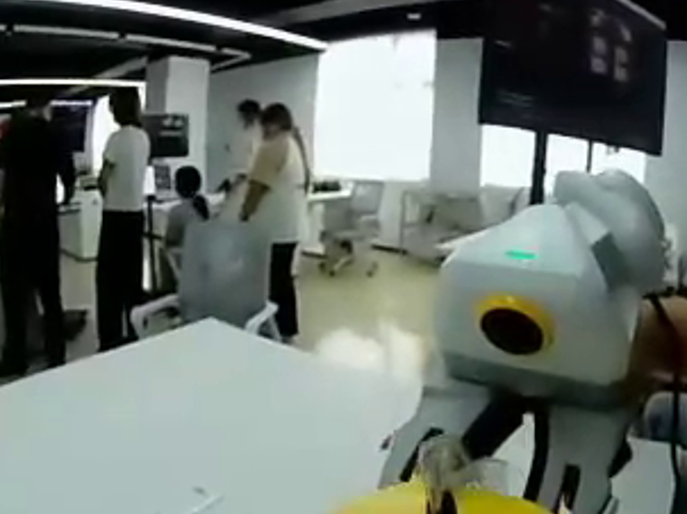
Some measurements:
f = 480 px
For this image, determine the depth of the spot at x=199, y=130. Roughly is fine. Say it as you would aloud.
=> six hundred fifty-five centimetres
Farther one, the spot at x=262, y=253 or the spot at x=317, y=351?
=> the spot at x=317, y=351
Range to the spot at x=672, y=176? Roughly is fine. Say it as you would aloud.
=> three hundred sixty-eight centimetres
Find the depth of the spot at x=503, y=169. Roughly is fine. Say it as you would aloud.
=> four hundred sixty-eight centimetres
Let me know whether the spot at x=214, y=262 is farther from the camera than 170 centimetres.
=> yes
Camera distance of the spot at x=654, y=105? Roughly is fine. Say it as you would aloud.
=> ninety-four centimetres
The spot at x=672, y=176 from the spot at x=262, y=253, distance? Roughly is fine. Say it as you would aloud.
=> three hundred seventy-nine centimetres
